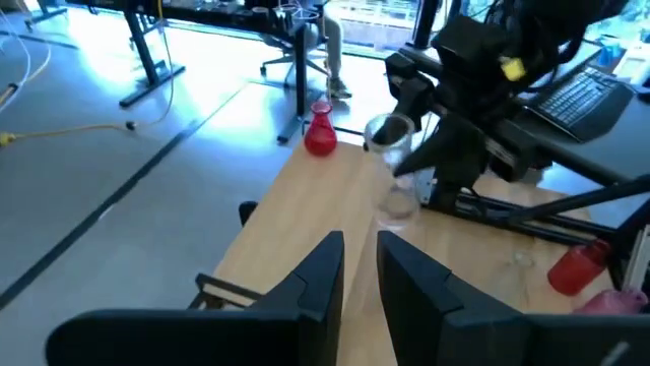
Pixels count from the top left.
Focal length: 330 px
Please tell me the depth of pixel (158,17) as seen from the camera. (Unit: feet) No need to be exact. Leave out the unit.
6
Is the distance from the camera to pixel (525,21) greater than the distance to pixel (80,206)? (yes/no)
no
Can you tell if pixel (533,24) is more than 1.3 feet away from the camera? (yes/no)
no
